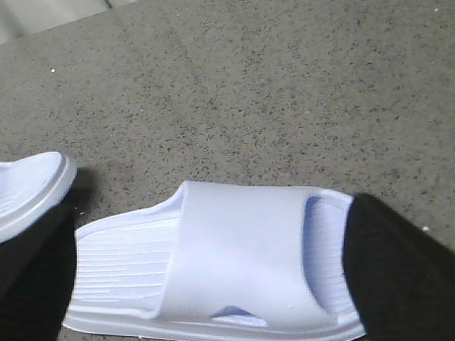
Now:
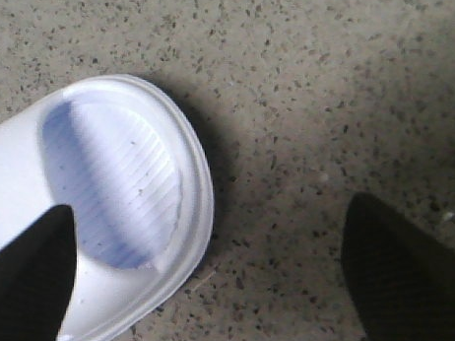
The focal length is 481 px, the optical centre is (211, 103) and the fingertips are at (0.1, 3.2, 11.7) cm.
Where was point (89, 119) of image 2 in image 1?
[327, 214]
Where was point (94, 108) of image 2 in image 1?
[332, 209]
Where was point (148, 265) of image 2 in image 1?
[333, 315]
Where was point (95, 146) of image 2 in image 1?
[323, 228]
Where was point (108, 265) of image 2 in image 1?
[315, 298]
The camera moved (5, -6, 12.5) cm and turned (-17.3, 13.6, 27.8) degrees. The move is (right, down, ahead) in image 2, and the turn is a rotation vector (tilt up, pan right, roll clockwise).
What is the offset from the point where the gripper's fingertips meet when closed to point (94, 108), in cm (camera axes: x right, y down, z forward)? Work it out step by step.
Match in image 1: (332, 209)
Lens distortion: small
With the camera's turn undone = (332, 209) rotated by (17.3, -13.6, -27.8) degrees = (218, 27)
Parallax in x = 218 − 94 = 124 px
Pixels from centre = 218 − 211 = 7 px
Depth = (focal length × move right − pixels from centre × move ahead) ÷ parallax = (481 × 5 − 7 × 12.5) ÷ 124 = (2405 − 87.5) ÷ 124 = 2317.5 ÷ 124 = 18.7 cm
Right of the camera = (x − centre x) × depth ÷ focal length = (94 − 211) × 18.7 ÷ 481 = -4.5 cm
Down from the camera = (y − centre y) × depth ÷ focal length = (108 − 103) × 18.7 ÷ 481 = 0.2 cm
Offset = (right, down, depth) − fingertips = (-4.5, 0.2, 18.7) − (0.1, 3.2, 11.7) = (-4.6, -3.0, 7.0) cm
Between the fingers? no
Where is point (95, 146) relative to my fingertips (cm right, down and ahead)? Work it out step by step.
Match in image 1: (323, 228)
Lens distortion: small
With the camera's turn undone = (323, 228) rotated by (17.3, -13.6, -27.8) degrees = (218, 47)
Parallax in x = 218 − 95 = 123 px
Pixels from centre = 218 − 211 = 7 px
Depth = (focal length × move right − pixels from centre × move ahead) ÷ parallax = (481 × 5 − 7 × 12.5) ÷ 123 = (2405 − 87.5) ÷ 123 = 2317.5 ÷ 123 = 18.8 cm
Right of the camera = (x − centre x) × depth ÷ focal length = (95 − 211) × 18.8 ÷ 481 = -4.5 cm
Down from the camera = (y − centre y) × depth ÷ focal length = (146 − 103) × 18.8 ÷ 481 = 1.7 cm
Offset = (right, down, depth) − fingertips = (-4.5, 1.7, 18.8) − (0.1, 3.2, 11.7) = (-4.6, -1.5, 7.1) cm
Between the fingers? no
